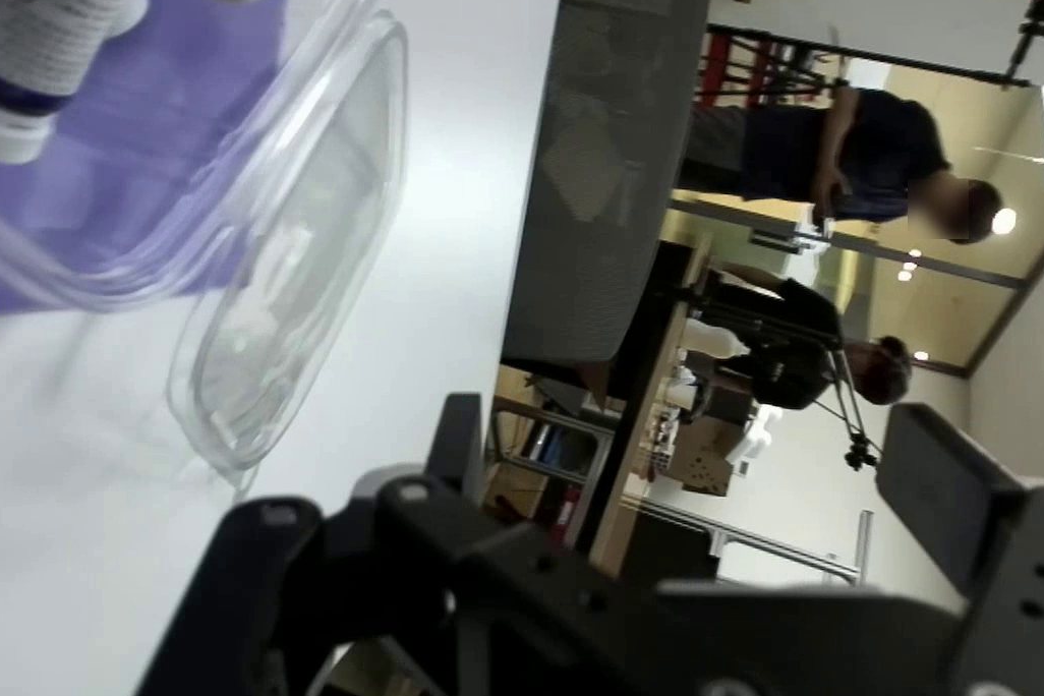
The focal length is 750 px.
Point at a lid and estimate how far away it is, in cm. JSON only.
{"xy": [265, 323], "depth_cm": 31.0}
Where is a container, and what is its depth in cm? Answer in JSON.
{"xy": [229, 208], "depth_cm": 26.9}
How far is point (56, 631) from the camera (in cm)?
24.5
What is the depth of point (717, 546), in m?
2.97
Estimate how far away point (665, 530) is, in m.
3.02
